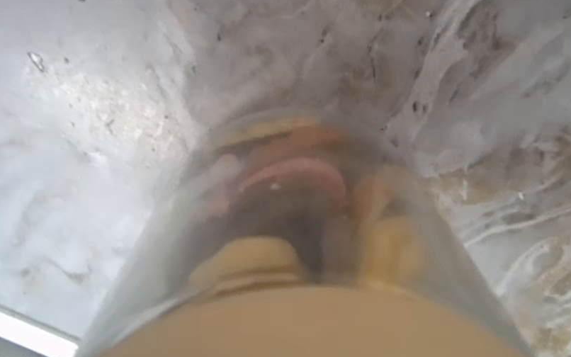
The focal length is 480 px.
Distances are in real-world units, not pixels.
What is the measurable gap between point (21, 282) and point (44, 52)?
74mm

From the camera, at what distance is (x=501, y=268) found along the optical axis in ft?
0.538

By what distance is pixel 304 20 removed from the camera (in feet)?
0.441

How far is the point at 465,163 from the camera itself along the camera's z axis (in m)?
0.151

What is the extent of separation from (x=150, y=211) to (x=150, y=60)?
0.149ft

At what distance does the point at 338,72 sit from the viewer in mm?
140

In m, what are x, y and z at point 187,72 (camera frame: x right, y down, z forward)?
(-0.029, -0.030, 0.140)

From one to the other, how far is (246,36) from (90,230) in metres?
0.078

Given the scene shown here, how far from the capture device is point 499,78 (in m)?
0.141

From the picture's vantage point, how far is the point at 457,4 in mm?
133

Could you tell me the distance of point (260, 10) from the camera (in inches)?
5.26

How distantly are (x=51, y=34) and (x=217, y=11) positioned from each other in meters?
0.048

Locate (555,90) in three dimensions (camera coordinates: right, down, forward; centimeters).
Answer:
(8.4, -2.6, 14.2)

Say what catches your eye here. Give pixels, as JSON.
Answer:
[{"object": "clear jar", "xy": [299, 214]}]

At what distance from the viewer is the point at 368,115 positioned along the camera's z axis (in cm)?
14.5
